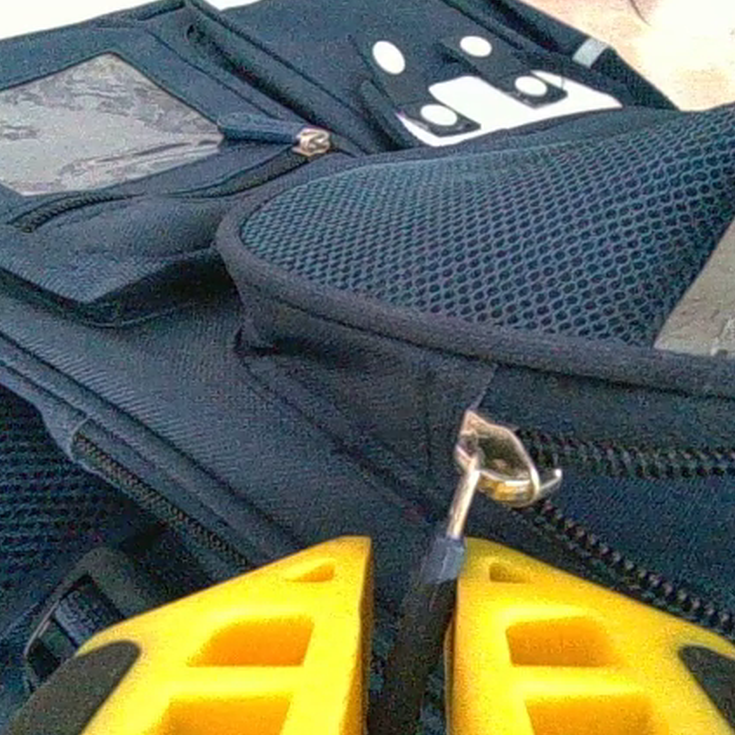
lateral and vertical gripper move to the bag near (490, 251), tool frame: 12 millimetres right / 38 millimetres up
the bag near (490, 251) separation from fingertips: 47 millimetres
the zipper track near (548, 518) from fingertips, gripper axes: 20 millimetres right / 7 millimetres up / 4 millimetres forward
